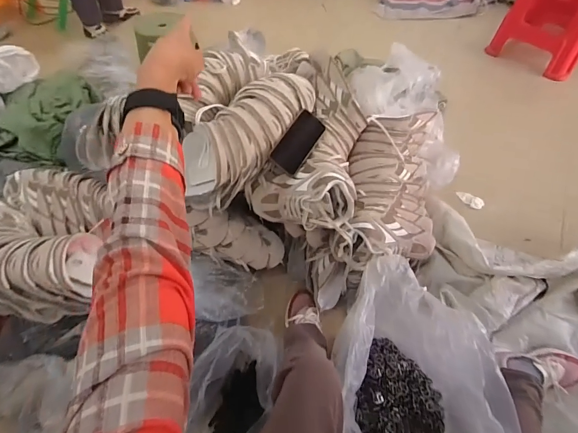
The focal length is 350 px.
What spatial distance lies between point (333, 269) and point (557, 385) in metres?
0.616

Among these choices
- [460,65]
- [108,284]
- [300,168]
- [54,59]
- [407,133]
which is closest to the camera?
[108,284]

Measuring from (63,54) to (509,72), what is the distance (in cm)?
237.4

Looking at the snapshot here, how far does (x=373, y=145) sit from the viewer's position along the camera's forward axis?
90.9cm

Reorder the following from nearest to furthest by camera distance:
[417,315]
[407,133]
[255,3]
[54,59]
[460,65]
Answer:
[417,315] → [407,133] → [54,59] → [460,65] → [255,3]

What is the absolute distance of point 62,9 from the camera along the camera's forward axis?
2069 mm

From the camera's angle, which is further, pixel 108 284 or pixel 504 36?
pixel 504 36

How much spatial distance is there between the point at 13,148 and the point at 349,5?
2033 mm

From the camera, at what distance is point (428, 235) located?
33.68 inches

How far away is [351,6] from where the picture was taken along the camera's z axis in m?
2.222

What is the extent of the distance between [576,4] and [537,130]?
0.566 meters

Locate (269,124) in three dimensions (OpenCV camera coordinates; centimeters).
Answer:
(-4.4, -20.6, 77.7)

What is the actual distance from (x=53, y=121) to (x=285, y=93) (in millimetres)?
1034

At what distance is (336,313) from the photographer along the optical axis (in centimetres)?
99.6

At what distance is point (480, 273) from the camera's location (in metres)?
1.008

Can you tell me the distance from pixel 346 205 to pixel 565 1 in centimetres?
171.2

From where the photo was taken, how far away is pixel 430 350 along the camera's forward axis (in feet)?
2.158

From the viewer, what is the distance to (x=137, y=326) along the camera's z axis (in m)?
0.234

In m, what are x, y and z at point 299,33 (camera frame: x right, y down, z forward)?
(0.069, -1.195, 2.246)

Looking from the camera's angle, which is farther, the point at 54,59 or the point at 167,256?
the point at 54,59

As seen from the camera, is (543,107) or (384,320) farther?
(543,107)

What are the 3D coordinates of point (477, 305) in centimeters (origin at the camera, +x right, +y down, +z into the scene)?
(53.7, 25.4, 98.3)

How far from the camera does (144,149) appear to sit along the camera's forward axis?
29.8 centimetres
